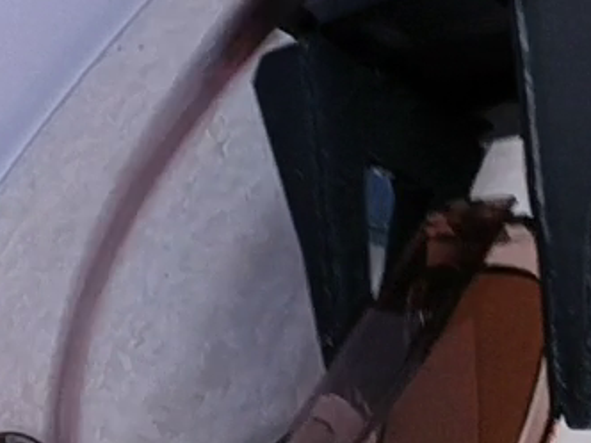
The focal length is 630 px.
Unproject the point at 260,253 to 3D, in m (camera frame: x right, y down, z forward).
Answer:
(-0.024, 0.022, 0.433)

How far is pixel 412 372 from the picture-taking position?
0.109 m

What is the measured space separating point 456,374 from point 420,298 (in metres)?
0.016

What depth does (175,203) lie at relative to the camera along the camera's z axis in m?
0.496

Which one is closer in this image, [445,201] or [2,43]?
[445,201]

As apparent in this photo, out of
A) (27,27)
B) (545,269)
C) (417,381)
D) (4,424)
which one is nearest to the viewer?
(545,269)

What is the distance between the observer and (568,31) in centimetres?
8.5

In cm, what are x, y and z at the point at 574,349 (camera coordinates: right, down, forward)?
(4.1, 2.0, 8.7)

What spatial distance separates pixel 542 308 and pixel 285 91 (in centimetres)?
6.9

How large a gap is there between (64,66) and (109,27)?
83mm

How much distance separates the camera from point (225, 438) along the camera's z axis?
35.8 centimetres

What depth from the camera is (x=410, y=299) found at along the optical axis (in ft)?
0.372

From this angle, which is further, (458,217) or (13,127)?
(13,127)

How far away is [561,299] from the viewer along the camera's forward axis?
0.284ft

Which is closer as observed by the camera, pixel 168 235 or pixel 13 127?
pixel 168 235

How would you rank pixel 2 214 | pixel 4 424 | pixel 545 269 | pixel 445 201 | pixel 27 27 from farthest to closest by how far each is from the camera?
pixel 27 27 → pixel 2 214 → pixel 4 424 → pixel 445 201 → pixel 545 269

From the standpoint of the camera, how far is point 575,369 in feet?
0.285

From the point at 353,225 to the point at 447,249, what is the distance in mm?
21

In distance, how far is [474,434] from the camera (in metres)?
0.099

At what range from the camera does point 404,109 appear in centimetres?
14.2

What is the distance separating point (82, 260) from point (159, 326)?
11.6 cm

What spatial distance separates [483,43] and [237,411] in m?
0.297

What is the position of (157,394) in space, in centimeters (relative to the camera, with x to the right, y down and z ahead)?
(-9.2, 11.2, 39.6)
